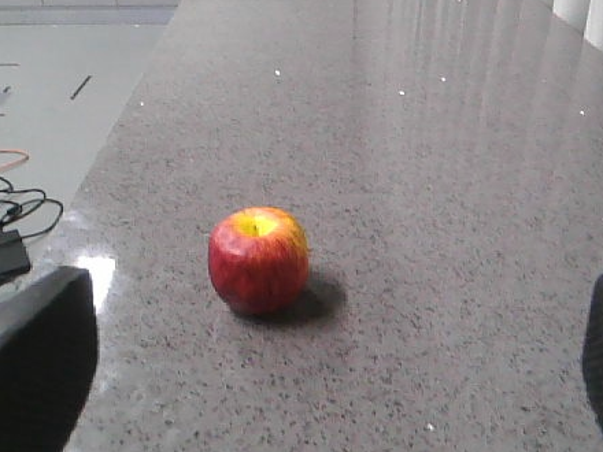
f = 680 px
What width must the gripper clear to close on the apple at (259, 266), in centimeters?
The apple at (259, 266): about 6.7 centimeters.
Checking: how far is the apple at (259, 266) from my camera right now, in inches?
It's roughly 17.6 inches from the lens.
